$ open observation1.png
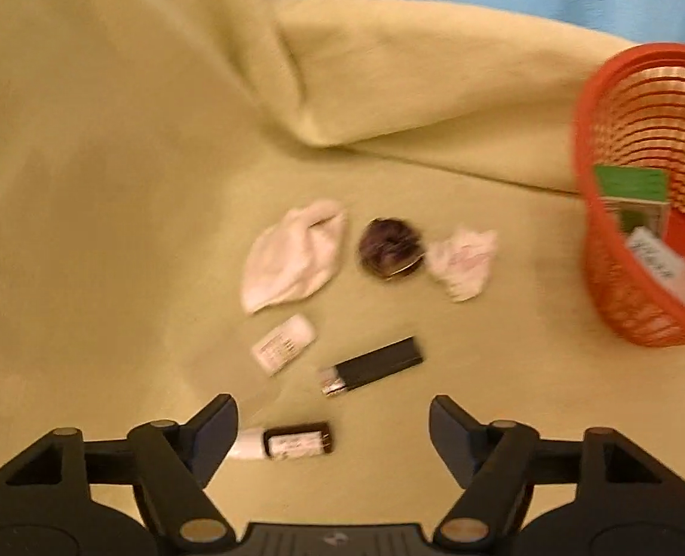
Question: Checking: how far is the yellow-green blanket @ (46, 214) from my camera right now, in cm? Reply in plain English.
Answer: Somewhere near 21.3cm.

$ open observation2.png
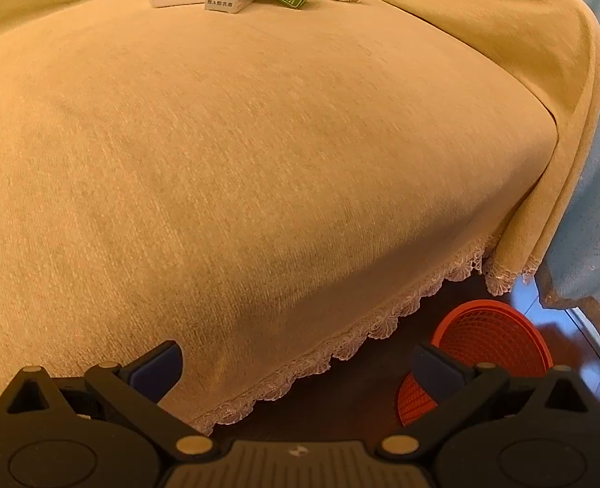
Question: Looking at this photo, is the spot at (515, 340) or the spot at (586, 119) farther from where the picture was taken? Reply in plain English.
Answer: the spot at (515, 340)

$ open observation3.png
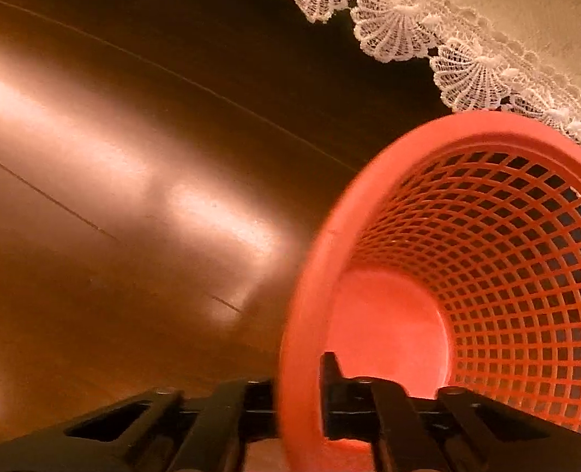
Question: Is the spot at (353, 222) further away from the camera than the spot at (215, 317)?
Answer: No

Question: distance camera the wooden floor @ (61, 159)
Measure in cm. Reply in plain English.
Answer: It's about 22.8cm away.

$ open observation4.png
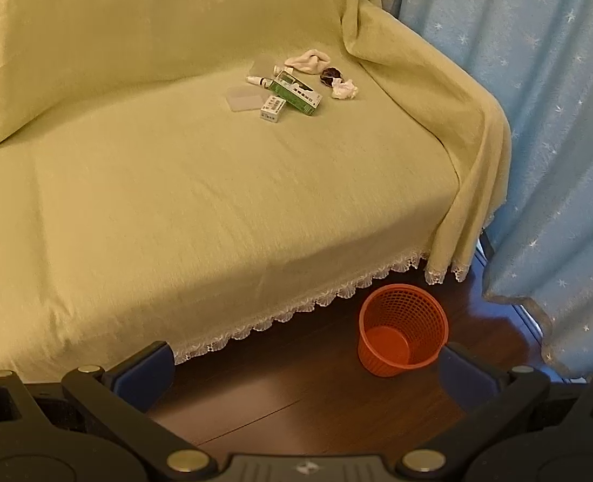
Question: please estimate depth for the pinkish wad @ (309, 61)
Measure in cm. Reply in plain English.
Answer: 93.7cm.

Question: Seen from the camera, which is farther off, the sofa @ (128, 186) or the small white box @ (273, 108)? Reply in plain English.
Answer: The small white box.

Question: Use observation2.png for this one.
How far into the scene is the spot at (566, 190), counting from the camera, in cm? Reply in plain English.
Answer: Estimated at 40.0cm.

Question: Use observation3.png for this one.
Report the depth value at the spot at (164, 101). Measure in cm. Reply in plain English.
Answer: 23.2cm or so.

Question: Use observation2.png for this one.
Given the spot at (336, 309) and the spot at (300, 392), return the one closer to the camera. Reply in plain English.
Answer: The spot at (336, 309), it seems.

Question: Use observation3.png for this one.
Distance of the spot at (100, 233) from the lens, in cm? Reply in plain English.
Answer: It's about 23.8cm away.

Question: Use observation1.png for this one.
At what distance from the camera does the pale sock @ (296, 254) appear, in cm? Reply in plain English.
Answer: Roughly 33.6cm.

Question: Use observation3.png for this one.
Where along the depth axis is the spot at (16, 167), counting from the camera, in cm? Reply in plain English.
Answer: I'd say 22.7cm.

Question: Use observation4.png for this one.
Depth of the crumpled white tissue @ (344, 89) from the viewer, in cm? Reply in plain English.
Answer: Close to 90.5cm.

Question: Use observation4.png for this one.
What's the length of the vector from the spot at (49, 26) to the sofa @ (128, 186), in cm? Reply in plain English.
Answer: Looks like 40.6cm.

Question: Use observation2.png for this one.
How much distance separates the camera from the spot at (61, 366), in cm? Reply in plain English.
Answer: About 12.2cm from the camera.

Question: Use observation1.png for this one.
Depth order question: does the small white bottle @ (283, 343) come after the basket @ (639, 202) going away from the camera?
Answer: Yes

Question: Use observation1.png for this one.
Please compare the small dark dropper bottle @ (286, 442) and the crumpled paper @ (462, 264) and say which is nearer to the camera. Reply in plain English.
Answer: the small dark dropper bottle

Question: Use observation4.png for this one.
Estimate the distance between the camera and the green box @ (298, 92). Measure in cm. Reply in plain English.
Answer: Roughly 85.3cm.

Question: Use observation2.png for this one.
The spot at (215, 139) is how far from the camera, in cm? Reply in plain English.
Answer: About 19.3cm.

